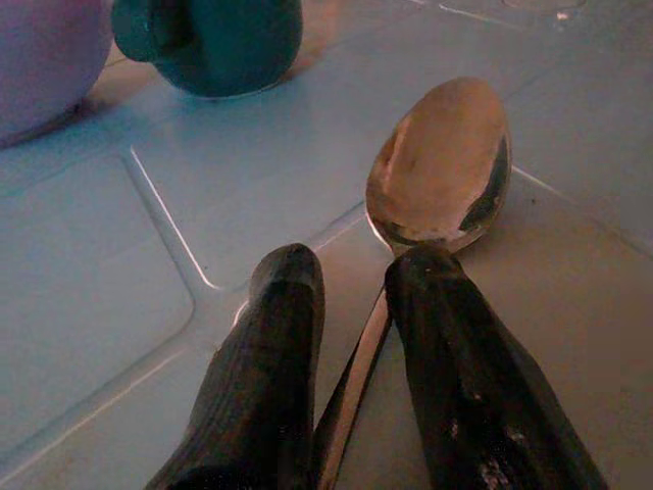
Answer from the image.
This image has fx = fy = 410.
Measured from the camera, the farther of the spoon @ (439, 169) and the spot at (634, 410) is the spoon @ (439, 169).
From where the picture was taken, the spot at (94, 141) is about 0.18 metres away.
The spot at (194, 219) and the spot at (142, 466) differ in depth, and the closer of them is the spot at (142, 466).
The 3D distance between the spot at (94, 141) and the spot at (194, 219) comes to 0.08 metres.
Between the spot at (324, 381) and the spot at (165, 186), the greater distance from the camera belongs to the spot at (165, 186).
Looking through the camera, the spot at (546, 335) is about 0.09 metres away.
